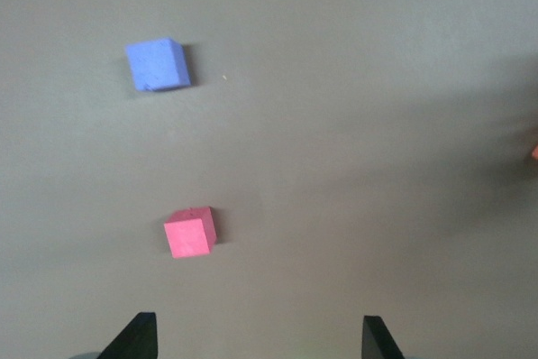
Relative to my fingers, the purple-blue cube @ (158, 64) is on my left.
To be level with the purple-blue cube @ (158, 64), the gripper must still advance 0.321 m.
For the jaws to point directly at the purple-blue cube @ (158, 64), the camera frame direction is up.
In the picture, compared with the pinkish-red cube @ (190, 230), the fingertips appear lower.
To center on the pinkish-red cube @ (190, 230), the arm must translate left.
